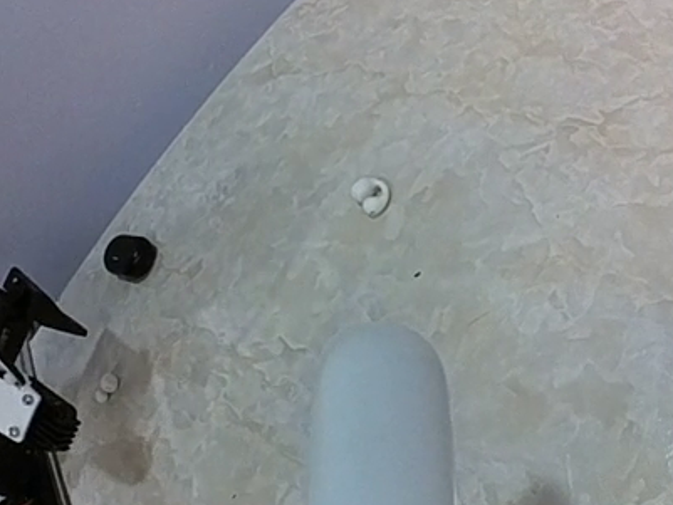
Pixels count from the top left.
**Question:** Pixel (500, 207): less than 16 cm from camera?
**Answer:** no

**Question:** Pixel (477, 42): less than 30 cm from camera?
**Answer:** no

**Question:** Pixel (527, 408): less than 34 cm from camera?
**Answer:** yes

